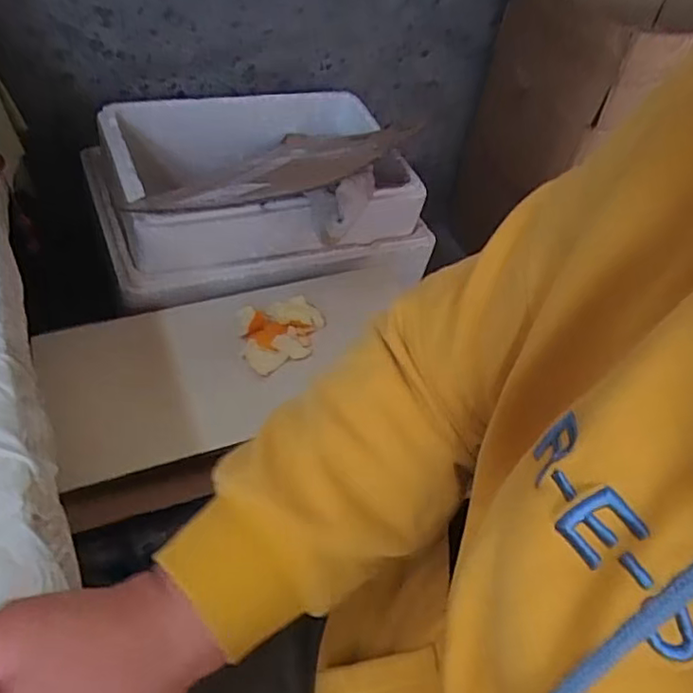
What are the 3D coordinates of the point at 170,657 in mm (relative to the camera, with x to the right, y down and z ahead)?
(-80, 142, 279)

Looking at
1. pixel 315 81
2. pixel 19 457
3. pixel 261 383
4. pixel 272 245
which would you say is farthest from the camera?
pixel 315 81

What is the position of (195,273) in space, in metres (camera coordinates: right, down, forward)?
(-0.204, -0.099, 0.822)

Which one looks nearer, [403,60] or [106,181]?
[106,181]

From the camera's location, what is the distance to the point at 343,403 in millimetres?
335

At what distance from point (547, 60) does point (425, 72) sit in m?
0.217

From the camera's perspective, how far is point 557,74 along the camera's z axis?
3.687 ft

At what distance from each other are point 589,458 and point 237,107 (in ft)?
2.908

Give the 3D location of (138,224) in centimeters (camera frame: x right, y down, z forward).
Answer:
(-26.0, -15.2, 76.2)

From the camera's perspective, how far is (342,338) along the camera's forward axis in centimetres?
81.7

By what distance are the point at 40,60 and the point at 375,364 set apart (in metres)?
0.769

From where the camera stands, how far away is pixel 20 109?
87.4 cm

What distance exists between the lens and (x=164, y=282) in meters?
0.805

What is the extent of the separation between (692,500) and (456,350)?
155 millimetres

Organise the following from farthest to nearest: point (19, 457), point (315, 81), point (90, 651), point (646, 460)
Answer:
point (315, 81), point (19, 457), point (90, 651), point (646, 460)

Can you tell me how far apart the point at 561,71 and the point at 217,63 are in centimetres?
62.4

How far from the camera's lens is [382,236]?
938 mm

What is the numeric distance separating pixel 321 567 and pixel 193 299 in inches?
23.04

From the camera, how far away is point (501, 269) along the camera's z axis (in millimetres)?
291

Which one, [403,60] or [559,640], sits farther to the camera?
[403,60]

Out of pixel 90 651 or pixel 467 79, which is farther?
pixel 467 79

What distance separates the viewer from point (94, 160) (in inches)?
36.01

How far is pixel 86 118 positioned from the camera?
35.56 inches
